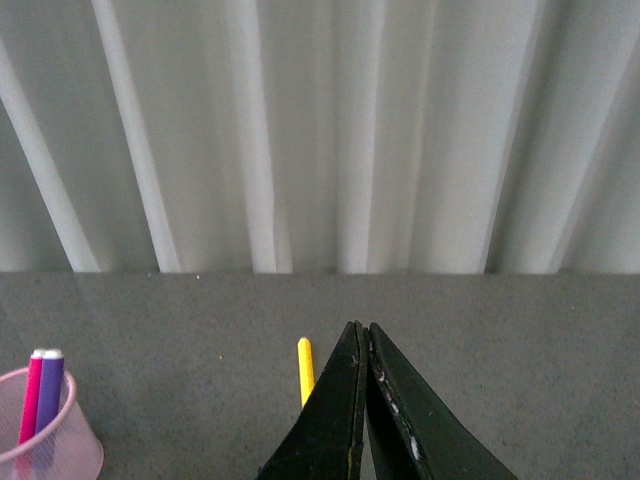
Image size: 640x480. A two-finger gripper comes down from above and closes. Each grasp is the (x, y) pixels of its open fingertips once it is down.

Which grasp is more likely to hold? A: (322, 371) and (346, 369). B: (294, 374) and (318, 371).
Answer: B

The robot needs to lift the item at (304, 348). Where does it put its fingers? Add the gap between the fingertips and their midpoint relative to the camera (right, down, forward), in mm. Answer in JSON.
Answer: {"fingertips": [[290, 364], [320, 363]], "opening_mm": 36, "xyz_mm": [-18, 141, 471]}

